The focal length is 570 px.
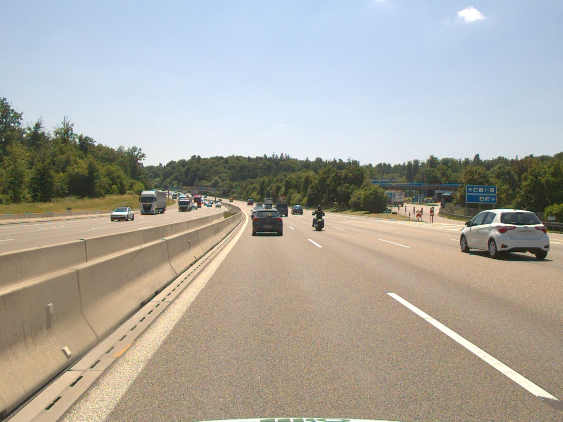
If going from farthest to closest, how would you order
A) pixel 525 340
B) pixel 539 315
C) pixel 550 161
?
pixel 550 161, pixel 539 315, pixel 525 340

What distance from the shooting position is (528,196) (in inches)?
2489

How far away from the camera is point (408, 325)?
7503mm

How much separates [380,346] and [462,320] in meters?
1.96

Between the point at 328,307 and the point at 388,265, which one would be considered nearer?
the point at 328,307

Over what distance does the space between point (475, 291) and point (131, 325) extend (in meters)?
6.48

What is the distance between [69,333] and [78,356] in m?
0.27

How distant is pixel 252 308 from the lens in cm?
865

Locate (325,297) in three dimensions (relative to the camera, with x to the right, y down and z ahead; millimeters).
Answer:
(751, 1420, 9769)

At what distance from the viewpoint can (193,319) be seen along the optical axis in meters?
7.70

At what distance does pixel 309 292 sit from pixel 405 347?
13.9 ft

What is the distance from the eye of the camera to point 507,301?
31.2 feet

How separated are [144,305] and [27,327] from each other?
4.05m

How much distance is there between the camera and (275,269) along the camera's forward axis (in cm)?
1409

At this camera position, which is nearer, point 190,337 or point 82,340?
point 82,340

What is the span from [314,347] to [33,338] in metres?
2.89

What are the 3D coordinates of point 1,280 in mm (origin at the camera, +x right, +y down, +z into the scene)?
(-4040, 953, 8160)

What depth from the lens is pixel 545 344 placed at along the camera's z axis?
21.3ft

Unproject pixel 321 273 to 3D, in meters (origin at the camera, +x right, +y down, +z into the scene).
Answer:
(0.95, 1.40, 13.36)

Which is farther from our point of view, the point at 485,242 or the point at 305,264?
the point at 485,242

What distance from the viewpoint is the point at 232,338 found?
21.8 feet

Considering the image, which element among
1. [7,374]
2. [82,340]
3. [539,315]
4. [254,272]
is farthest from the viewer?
[254,272]

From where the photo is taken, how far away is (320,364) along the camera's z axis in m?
5.59
